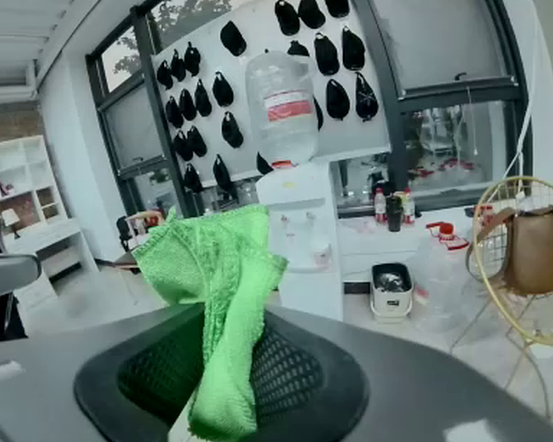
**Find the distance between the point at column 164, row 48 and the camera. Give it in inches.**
53.2

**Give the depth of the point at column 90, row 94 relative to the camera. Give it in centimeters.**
157.6

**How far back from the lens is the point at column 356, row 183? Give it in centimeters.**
153.2

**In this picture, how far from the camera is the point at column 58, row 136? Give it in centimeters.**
168.2

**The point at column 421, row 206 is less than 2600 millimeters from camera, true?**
Yep

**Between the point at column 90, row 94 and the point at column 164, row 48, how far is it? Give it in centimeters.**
113.9

